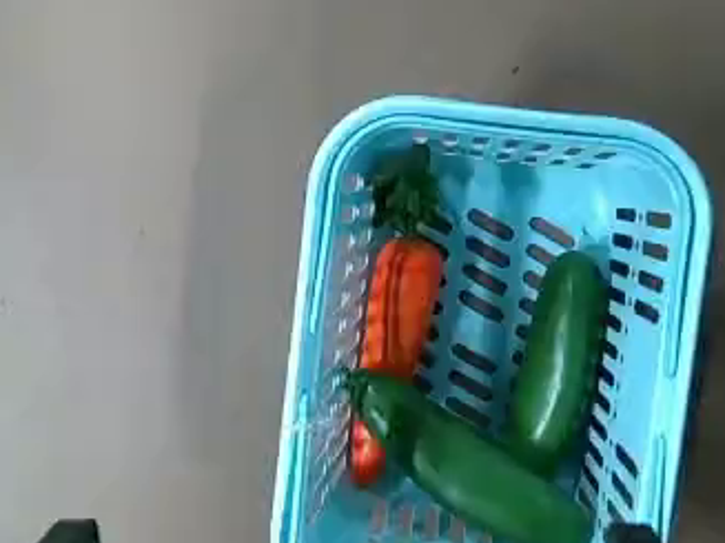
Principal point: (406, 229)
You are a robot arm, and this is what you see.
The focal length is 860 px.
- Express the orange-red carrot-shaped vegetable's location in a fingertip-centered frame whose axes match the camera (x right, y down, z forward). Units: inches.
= (0.2, -0.2, 15.1)
